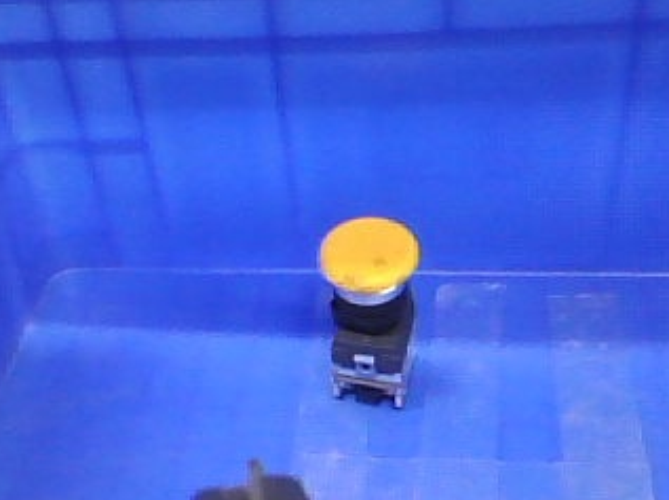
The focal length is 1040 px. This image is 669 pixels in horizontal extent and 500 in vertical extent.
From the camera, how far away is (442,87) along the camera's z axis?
431mm

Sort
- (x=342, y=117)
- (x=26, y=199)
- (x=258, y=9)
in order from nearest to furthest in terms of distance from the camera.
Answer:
(x=258, y=9), (x=342, y=117), (x=26, y=199)

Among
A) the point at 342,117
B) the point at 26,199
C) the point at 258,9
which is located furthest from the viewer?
the point at 26,199

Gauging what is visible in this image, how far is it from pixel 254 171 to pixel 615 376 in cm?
17.7

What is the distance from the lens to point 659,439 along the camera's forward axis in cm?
42.7

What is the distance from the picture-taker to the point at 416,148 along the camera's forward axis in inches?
17.75

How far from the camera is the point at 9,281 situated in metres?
0.474

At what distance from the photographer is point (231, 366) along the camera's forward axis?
1.533 feet

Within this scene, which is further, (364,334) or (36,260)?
(36,260)

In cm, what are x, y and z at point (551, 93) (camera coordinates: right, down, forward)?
(8.6, -6.2, 43.0)

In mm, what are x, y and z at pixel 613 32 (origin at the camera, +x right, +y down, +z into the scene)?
(104, -82, 411)

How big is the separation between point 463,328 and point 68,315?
0.187 m

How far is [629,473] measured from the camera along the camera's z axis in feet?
1.368

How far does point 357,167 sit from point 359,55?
2.18 inches

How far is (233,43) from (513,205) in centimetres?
14.3

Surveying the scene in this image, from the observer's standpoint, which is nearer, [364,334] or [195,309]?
[364,334]

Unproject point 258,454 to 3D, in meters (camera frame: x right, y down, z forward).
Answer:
(-0.032, 0.086, 0.433)

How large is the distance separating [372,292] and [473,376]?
8.5cm

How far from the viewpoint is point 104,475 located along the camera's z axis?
42.6 cm

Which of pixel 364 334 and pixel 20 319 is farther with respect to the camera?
pixel 20 319

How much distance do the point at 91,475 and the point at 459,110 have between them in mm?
215

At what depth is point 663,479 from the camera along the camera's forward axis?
0.414m

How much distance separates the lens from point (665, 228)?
1.541ft
